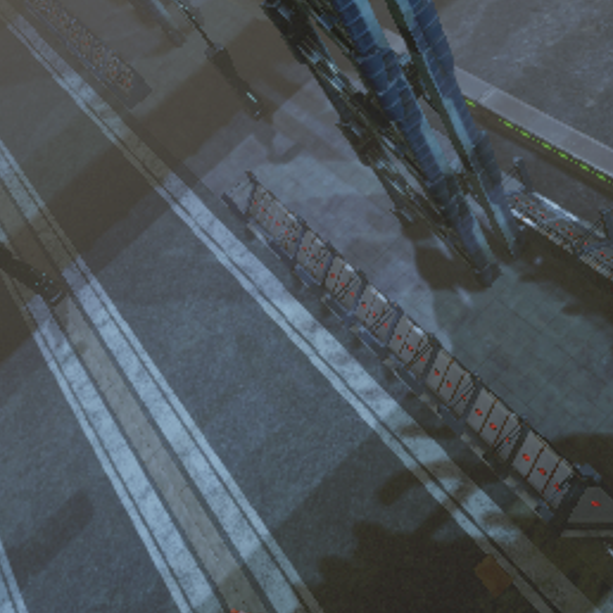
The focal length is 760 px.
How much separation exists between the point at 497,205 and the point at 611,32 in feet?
26.9

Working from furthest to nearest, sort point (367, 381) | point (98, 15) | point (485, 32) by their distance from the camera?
point (98, 15) > point (485, 32) > point (367, 381)

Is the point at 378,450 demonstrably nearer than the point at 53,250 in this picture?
Yes

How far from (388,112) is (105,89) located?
17350 millimetres

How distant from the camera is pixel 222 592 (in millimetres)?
15217

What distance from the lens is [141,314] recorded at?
19926mm

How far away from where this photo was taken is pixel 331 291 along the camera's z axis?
17.1 metres

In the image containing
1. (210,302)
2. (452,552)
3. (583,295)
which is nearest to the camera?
(452,552)

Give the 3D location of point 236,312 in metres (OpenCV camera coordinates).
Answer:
(-1.61, 0.07, 18.50)

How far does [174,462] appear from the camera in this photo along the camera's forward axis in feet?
56.6

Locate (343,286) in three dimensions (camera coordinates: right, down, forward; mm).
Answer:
(862, -504, 16727)

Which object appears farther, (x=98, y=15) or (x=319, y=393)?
(x=98, y=15)

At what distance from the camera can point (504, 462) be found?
13417 mm

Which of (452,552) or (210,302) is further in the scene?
(210,302)

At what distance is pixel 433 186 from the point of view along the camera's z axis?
1283 centimetres

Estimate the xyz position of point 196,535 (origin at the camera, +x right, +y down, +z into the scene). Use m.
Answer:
(-2.16, 4.55, 16.09)

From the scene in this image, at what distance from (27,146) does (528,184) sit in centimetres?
1791

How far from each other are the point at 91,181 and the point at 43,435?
323 inches

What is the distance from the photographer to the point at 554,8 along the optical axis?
20026mm

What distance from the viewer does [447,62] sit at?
11.3m

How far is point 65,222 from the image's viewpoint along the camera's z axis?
2332 cm

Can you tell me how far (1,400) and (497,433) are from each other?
43.7ft

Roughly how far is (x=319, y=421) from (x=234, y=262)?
5252 mm
